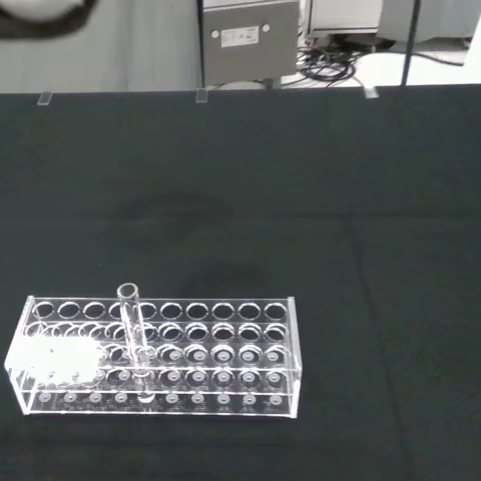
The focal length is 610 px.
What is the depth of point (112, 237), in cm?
74.8
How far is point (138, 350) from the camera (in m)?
0.520
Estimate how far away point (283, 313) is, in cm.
56.3
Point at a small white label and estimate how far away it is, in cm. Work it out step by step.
Pixel: (235, 34)
Edge pixels: (221, 39), (259, 34)
Apparent span = √((259 − 221)² + (39 − 34)²) = 38 px
Real span ≈ 13.4 cm
Distance = focal length × real span / apparent span = 610 × 13.4 / 38 = 215.1 cm
